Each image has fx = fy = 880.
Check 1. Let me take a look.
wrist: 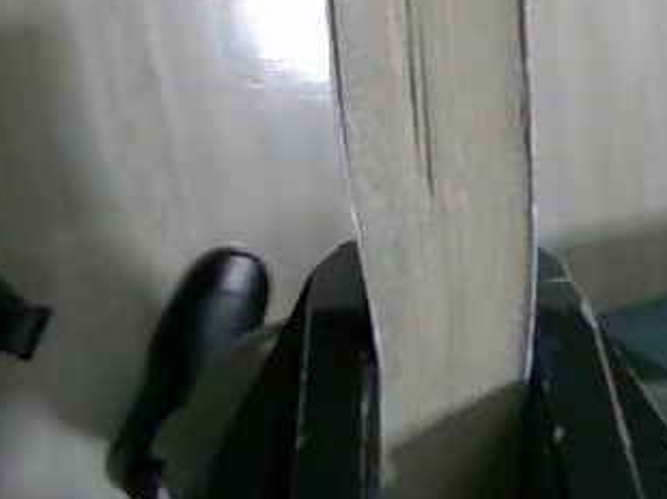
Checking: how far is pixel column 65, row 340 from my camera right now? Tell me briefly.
24.5 inches, roughly.
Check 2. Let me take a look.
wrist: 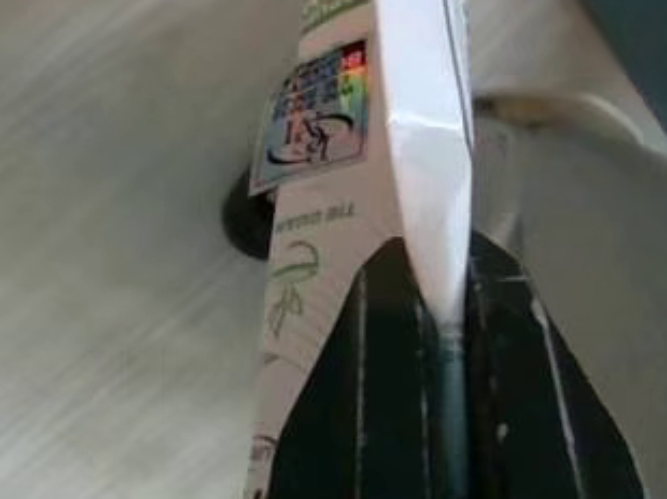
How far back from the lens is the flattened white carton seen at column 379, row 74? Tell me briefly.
4.4 inches or so.
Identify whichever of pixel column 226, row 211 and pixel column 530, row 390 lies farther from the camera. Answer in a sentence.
Pixel column 226, row 211 is deeper.
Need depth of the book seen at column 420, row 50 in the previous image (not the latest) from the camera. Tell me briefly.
3.1 inches.
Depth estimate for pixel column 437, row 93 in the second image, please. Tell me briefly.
About 4.3 inches.
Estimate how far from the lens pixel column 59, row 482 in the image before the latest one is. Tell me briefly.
Depth: 25.3 inches.
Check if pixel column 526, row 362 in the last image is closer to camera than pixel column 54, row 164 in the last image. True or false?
true
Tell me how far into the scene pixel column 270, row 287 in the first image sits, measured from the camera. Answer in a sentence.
It's roughly 25.7 inches from the lens.
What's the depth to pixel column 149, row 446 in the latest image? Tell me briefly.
Somewhere near 25.3 inches.
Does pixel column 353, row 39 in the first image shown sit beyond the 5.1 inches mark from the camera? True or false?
false
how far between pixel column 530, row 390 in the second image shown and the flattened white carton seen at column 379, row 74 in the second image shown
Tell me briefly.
Straight line: 2.0 inches.
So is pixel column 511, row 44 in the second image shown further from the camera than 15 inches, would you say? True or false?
true
